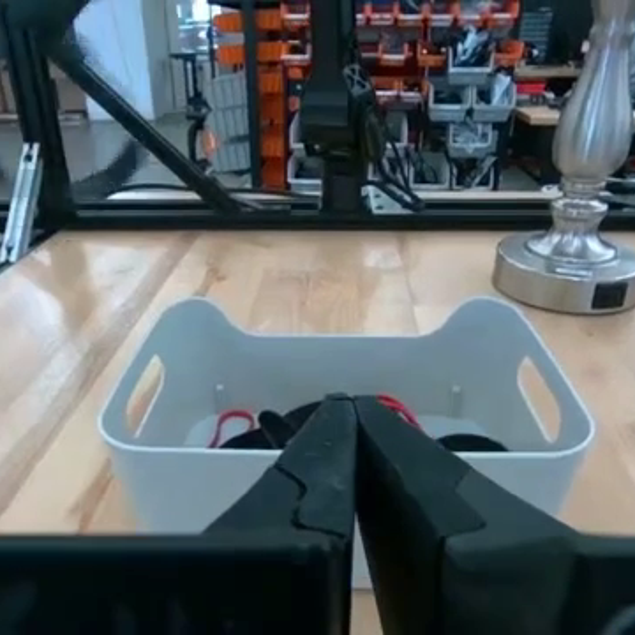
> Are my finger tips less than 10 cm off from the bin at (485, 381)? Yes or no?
No
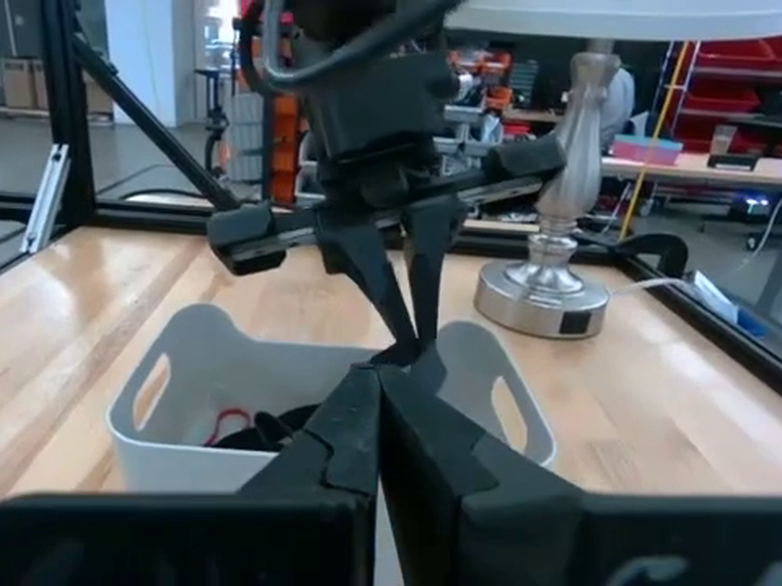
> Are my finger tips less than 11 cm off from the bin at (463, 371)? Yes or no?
No
